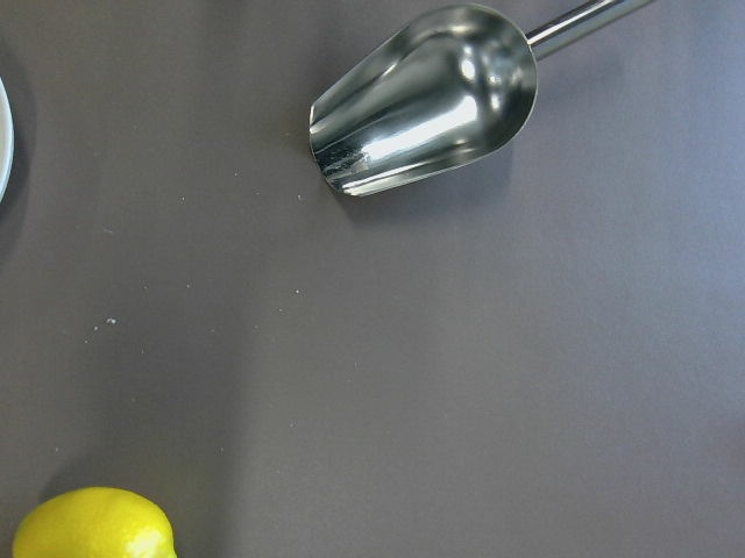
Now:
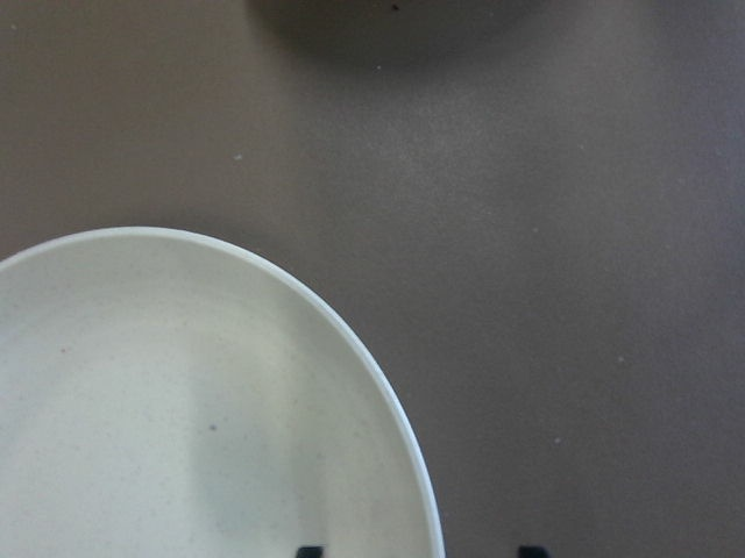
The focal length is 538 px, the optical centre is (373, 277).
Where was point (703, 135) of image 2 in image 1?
[210, 39]
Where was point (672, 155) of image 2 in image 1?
[193, 43]
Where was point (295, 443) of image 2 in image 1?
out of view
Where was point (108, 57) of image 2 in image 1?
out of view
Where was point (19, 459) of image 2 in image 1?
out of view
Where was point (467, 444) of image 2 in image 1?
[53, 145]
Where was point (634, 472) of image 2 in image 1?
[123, 173]
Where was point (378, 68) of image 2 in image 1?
out of view
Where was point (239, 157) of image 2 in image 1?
out of view
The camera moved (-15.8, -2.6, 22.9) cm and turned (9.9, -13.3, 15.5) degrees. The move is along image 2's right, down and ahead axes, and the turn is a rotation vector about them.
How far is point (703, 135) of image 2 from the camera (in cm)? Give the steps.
Same point in image 1: (210, 39)
Lens distortion: small
Corrected for the turn = (210, 39) rotated by (-9.9, 13.3, -15.5) degrees = (304, 182)
Parallax in x = 304 - 703 = -399 px
Pixels from centre = 304 - 373 = -69 px
Depth = (focal length * move right - pixels from centre * move ahead) / parallax = (538 * (-15.8) - (-69) * 22.9) / (-399) = (-8500.4 - (-1580.1)) / (-399) = -6920.3 / (-399) = 17.3 cm
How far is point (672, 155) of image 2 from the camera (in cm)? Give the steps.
Same point in image 1: (193, 43)
Lens distortion: small
Corrected for the turn = (193, 43) rotated by (-9.9, 13.3, -15.5) degrees = (291, 190)
Parallax in x = 291 - 672 = -381 px
Pixels from centre = 291 - 373 = -82 px
Depth = (focal length * move right - pixels from centre * move ahead) / parallax = (538 * (-15.8) - (-82) * 22.9) / (-381) = (-8500.4 - (-1877.8)) / (-381) = -6622.6 / (-381) = 17.4 cm
